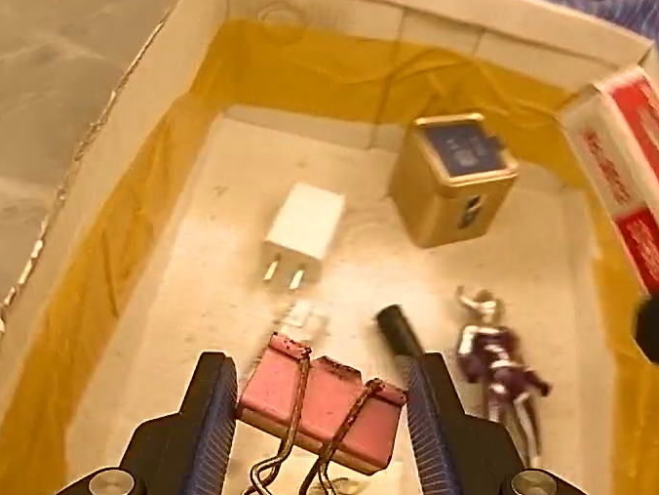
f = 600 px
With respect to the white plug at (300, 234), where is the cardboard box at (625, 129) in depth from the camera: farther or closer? closer
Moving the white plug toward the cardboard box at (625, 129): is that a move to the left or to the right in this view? right
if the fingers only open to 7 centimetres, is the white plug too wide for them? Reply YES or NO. NO
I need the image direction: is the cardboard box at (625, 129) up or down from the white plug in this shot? up
